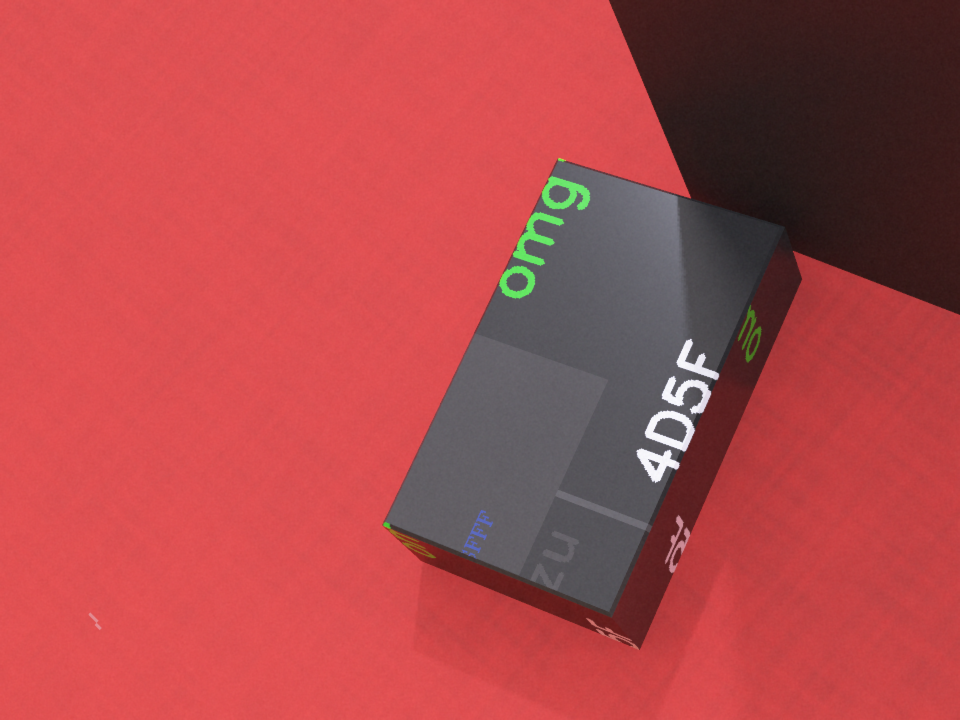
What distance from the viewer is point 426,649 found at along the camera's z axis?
45.7 centimetres

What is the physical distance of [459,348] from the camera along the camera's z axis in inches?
19.03

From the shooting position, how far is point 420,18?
1.714 ft

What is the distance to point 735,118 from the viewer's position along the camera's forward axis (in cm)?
41.4

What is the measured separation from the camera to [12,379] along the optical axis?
516 millimetres

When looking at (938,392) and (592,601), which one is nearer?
(592,601)

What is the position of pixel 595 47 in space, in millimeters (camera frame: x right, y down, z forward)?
(29, -79, 504)

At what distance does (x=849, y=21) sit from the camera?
348mm

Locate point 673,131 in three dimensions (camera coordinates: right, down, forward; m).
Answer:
(0.043, -0.050, 0.438)

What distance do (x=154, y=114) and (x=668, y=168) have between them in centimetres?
14.4

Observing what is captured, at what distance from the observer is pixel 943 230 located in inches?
16.20

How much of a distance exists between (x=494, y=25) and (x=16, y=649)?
0.198 m

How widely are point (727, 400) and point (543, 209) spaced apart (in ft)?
0.201

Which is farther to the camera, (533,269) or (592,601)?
(533,269)

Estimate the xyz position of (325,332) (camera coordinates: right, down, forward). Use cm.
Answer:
(-3.9, -0.7, 49.5)

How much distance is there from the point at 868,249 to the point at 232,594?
17.0 cm

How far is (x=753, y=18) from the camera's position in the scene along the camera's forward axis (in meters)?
0.367

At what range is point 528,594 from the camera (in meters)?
0.438

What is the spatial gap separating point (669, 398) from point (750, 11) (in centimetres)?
9.8

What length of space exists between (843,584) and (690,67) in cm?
11.9
